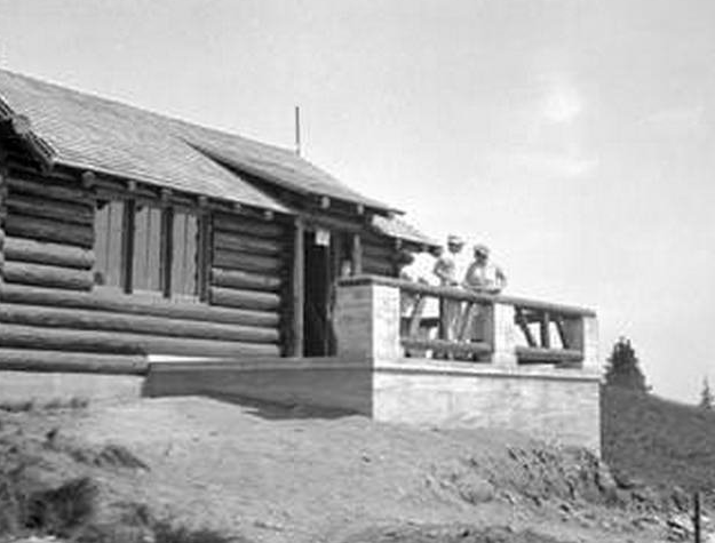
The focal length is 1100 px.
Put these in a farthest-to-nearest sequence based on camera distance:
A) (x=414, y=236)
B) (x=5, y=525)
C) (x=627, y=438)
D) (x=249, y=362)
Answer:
(x=627, y=438)
(x=414, y=236)
(x=249, y=362)
(x=5, y=525)

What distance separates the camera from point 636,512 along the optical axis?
17.0m

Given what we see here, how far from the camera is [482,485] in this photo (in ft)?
47.0

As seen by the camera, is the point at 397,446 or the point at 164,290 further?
the point at 164,290

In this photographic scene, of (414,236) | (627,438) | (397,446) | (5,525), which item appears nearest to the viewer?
(5,525)

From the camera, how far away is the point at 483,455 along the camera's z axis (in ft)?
50.5

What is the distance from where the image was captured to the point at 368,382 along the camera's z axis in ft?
51.2

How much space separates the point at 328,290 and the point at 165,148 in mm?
4374

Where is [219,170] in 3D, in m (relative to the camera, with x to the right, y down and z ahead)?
(-2.67, -1.94, 21.18)

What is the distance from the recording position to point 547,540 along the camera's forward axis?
11255 millimetres

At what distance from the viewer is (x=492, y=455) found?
15.6m

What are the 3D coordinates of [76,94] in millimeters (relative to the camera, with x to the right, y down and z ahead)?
(-5643, -3555, 22065)

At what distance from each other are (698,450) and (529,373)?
1532 cm

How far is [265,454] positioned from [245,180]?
30.3 feet

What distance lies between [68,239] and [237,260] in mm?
3734

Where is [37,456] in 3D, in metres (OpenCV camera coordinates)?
(-3.35, 1.94, 11.45)

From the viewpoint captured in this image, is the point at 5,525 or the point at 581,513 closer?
the point at 5,525

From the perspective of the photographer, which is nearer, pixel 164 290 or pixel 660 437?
pixel 164 290

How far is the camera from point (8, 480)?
32.8 ft

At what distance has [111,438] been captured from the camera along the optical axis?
1342 cm

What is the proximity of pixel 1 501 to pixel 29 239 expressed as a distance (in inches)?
320

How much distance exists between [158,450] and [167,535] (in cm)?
335

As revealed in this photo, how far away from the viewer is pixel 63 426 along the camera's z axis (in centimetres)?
1396
